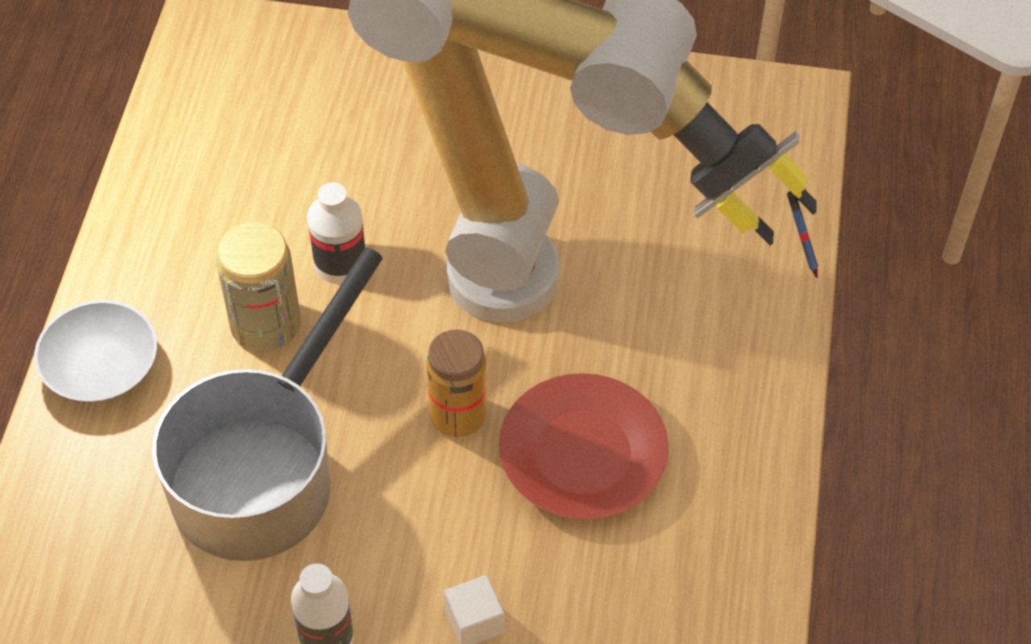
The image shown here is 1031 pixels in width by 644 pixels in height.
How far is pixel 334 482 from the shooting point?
1.907m

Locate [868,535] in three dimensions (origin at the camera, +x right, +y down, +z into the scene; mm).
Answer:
(499, 302, 2615)

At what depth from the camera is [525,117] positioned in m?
2.191

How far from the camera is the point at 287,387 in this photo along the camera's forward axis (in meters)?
1.871

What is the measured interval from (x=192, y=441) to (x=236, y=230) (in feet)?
0.733

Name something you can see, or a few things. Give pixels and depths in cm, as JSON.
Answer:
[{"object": "bowl", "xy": [95, 351], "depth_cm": 199.3}, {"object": "pen", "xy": [803, 233], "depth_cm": 181.8}]

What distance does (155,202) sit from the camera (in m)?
2.115

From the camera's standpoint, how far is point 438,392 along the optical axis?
187.3 centimetres

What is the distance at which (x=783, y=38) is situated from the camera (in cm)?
316.0

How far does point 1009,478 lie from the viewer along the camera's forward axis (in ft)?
8.758

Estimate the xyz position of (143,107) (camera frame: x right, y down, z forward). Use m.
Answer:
(-0.441, -0.255, 2.197)

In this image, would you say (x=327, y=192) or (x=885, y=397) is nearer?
(x=327, y=192)

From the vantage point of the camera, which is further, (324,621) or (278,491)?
(278,491)

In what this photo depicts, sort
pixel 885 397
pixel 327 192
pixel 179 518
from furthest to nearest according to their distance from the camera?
1. pixel 885 397
2. pixel 327 192
3. pixel 179 518

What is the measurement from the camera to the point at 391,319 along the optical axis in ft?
6.642

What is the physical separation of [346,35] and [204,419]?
58.5cm

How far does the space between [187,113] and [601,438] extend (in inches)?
25.82

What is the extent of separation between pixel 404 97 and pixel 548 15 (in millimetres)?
532
